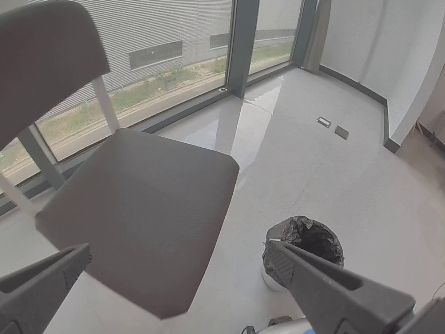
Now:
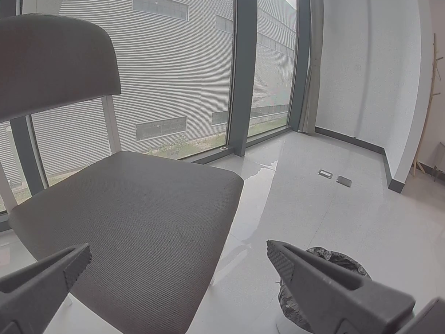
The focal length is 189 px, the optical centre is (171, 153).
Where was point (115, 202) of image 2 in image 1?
[123, 204]
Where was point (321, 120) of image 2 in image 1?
[327, 58]
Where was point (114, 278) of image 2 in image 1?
[135, 279]
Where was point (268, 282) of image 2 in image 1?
[257, 235]
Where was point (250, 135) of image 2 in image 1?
[251, 73]
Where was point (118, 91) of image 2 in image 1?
[106, 70]
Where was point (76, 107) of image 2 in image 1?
hidden
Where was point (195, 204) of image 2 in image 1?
[193, 201]
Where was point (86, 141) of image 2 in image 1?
[80, 103]
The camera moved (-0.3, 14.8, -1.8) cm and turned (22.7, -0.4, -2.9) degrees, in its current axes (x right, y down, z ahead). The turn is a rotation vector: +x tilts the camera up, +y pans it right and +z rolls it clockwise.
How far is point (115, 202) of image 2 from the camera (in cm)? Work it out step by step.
Same point in image 1: (123, 204)
Lens distortion: small
With the camera's turn undone = (123, 204) rotated by (-22.7, 0.4, 2.9) degrees = (109, 296)
Parallax in y = 296 - 202 = 94 px
Pixels from centre = 296 - 153 = 143 px
Depth = (focal length * move down - pixels from centre * move ahead) / parallax = (189 * 14.8 - 143 * (-1.8)) / 94 = (2797.2 - (-257.4)) / 94 = 3054.6 / 94 = 32.5 cm
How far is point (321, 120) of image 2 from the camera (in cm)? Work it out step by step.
Same point in image 1: (327, 58)
Lens distortion: too large to triangulate
Estimated depth ~ 230.6 cm
